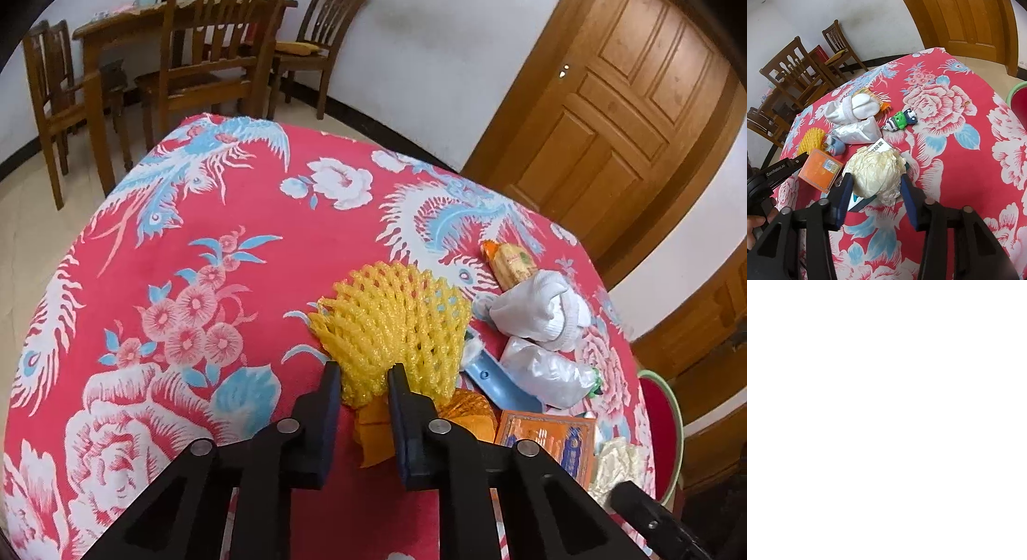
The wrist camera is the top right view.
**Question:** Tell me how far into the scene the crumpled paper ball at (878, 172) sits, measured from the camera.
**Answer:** Approximately 10.8 cm

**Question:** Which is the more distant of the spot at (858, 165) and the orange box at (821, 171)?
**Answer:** The orange box at (821, 171)

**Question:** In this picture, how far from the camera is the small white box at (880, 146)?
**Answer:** Approximately 16.1 cm

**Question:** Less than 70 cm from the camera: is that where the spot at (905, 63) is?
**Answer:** Yep

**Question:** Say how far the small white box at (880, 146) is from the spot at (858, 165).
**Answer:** Approximately 5.0 cm

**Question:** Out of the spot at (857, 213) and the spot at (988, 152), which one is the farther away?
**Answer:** The spot at (857, 213)

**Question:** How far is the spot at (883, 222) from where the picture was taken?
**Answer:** Approximately 12.8 cm

